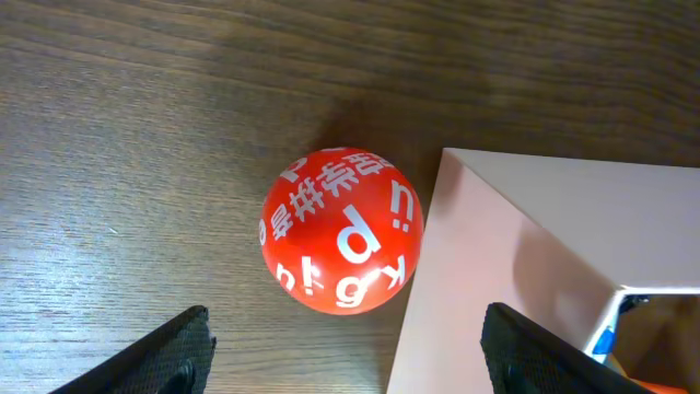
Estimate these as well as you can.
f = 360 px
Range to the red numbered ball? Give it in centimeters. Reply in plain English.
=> Depth: 11.1 centimeters.
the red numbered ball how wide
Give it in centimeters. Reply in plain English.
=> Probably around 5.8 centimeters.
